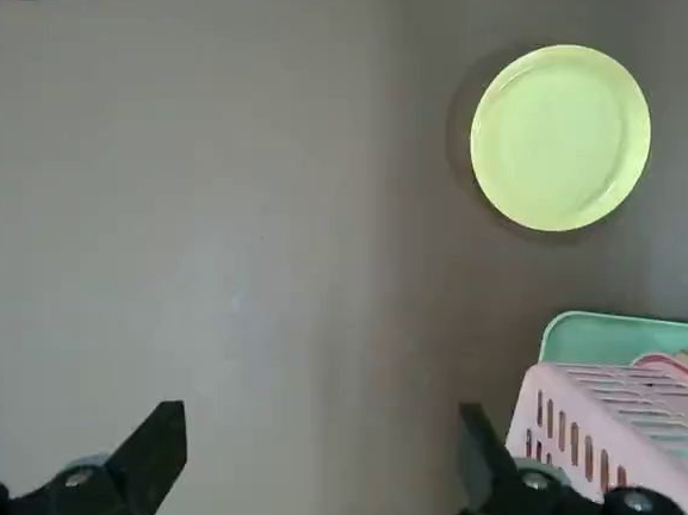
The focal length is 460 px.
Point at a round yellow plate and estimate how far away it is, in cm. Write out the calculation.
Pixel: (559, 128)
Opposite edges: (561, 45), (561, 230)
Size in pixels = 230 - 45 = 185 px
Actual size ≈ 18.7 cm
Distance from the camera = focal length · actual size / size in pixels = 460 · 18.7 / 185 = 46.5 cm
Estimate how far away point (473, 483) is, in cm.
11.9
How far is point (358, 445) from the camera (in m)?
0.540
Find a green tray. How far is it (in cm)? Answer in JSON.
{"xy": [578, 336], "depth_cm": 52.2}
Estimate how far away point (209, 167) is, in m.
0.489
